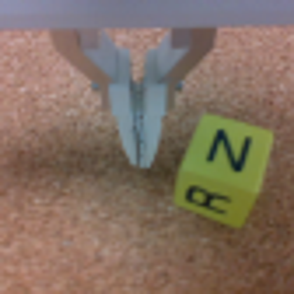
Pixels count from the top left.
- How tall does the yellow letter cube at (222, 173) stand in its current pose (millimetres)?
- 35 mm.
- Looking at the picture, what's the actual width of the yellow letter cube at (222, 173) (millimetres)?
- 32 mm.
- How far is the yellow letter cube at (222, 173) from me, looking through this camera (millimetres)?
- 155 mm.
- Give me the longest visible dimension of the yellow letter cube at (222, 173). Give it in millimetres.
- 45 mm.
